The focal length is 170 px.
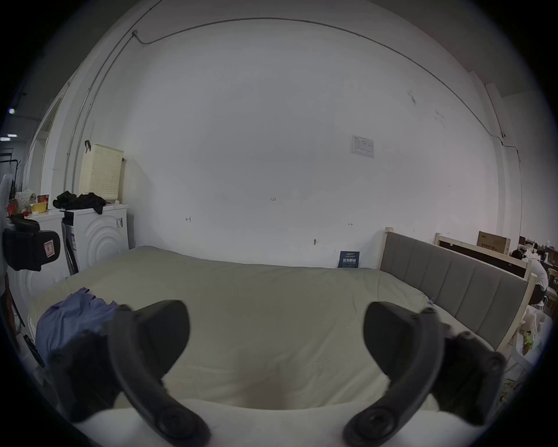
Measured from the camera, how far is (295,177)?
3.751ft

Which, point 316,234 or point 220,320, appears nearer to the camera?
point 220,320

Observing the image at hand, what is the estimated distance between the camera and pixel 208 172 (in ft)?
3.653

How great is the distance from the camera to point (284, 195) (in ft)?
3.788

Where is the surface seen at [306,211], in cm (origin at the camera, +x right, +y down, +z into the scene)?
(19.8, -8.7, 117.4)

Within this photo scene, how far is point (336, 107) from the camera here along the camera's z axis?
3.538ft

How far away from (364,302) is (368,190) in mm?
859

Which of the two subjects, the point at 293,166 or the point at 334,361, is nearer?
the point at 334,361

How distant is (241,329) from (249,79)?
166.5cm

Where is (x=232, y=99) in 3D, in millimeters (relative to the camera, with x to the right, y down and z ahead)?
(-371, -992, 1044)

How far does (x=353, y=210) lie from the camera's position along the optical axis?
3.891ft

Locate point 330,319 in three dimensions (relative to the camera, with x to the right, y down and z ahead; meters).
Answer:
(0.203, 0.381, 0.570)

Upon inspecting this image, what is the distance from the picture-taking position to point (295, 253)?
120.5cm

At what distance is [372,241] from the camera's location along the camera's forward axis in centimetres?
121.9

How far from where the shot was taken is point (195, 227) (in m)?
1.156

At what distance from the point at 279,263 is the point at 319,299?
52.6 centimetres

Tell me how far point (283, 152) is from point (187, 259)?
40.03 inches

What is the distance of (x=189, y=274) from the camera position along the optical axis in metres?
0.819

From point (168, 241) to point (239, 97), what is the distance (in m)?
1.303

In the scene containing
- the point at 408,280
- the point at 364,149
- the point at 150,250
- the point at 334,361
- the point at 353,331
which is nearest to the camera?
the point at 334,361

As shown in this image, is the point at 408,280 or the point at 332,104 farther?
the point at 332,104

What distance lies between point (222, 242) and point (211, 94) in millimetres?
1234

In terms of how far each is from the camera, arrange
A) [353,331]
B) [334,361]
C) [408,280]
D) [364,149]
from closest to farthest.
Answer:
[334,361], [353,331], [408,280], [364,149]
